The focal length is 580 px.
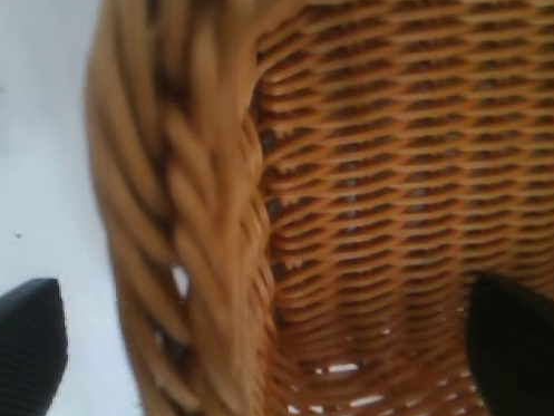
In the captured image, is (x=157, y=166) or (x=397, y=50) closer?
(x=157, y=166)

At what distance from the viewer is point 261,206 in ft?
0.517

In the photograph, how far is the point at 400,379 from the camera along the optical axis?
7.78 inches

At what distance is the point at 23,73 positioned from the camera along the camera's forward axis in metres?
0.147

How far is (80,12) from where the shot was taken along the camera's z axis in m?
0.146

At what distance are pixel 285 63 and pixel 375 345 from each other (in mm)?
101

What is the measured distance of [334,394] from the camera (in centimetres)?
19.2

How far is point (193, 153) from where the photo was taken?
2.88 inches

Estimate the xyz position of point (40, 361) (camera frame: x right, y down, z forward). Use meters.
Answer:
(-0.045, 0.029, 0.111)

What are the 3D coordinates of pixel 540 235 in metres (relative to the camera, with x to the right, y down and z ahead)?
(0.088, 0.009, 0.195)

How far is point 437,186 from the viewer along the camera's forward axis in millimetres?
175

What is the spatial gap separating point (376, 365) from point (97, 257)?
0.100 meters

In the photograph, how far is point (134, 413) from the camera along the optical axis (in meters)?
0.203

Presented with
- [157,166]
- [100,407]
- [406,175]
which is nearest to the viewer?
[157,166]

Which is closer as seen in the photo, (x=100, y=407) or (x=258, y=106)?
(x=258, y=106)

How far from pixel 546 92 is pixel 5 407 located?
16.1cm

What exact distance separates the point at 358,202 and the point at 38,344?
9.3cm

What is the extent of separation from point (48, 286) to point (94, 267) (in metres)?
0.060

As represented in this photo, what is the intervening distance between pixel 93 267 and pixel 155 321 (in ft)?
0.338

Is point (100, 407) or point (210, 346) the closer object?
point (210, 346)

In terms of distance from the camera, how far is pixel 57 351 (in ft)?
0.392

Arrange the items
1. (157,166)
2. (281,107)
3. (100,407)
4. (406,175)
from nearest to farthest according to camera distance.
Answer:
(157,166), (281,107), (406,175), (100,407)

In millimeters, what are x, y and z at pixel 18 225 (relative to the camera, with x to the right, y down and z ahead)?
(-73, 5, 162)
